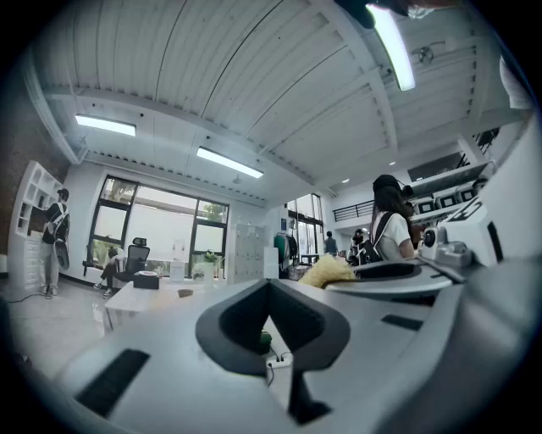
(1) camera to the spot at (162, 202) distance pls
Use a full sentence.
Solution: From the lens, the spot at (162, 202) is about 270.5 cm away.
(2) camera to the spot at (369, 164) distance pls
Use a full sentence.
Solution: From the lens, the spot at (369, 164) is about 219.4 cm away.
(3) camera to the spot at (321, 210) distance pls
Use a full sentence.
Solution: From the lens, the spot at (321, 210) is about 723.9 cm away.
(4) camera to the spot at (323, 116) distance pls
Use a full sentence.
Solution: From the lens, the spot at (323, 116) is about 145.1 cm away.
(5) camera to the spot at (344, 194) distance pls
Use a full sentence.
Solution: From the lens, the spot at (344, 194) is about 716.7 cm away.
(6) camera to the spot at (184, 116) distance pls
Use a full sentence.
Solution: From the lens, the spot at (184, 116) is about 124.8 cm away.
